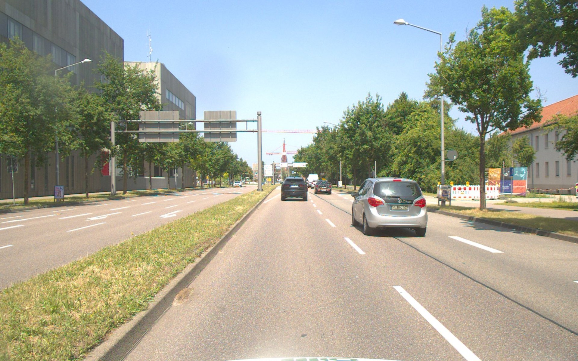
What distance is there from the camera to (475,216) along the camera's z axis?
19.6 meters

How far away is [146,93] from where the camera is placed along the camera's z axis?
50.4 metres

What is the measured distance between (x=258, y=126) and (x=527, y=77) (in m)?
31.5

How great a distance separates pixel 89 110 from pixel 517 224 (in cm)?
3514

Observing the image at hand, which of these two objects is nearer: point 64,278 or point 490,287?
point 64,278

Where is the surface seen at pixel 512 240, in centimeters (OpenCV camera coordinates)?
(570, 155, 1265)

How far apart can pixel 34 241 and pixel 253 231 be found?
5.63 metres

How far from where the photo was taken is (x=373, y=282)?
7370mm

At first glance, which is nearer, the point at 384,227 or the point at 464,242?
the point at 464,242

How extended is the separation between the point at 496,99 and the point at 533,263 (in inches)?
572

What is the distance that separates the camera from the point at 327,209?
24713 millimetres

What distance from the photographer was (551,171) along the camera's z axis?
60.9 m

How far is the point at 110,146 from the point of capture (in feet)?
142

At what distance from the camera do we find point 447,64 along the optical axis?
2206 centimetres

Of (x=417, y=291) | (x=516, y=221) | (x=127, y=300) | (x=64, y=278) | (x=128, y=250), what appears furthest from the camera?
(x=516, y=221)

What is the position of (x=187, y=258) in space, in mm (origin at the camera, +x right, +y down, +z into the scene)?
(-1716, 1240, 7828)

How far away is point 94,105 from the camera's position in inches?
1649

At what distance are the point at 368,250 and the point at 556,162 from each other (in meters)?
58.2

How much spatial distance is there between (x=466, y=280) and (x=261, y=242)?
17.5 ft

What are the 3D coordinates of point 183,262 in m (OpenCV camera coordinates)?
(-1.73, 1.26, 7.61)

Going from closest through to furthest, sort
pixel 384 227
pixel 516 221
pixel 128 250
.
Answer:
1. pixel 128 250
2. pixel 384 227
3. pixel 516 221

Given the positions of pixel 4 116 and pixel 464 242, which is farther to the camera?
pixel 4 116

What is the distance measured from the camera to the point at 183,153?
235 ft
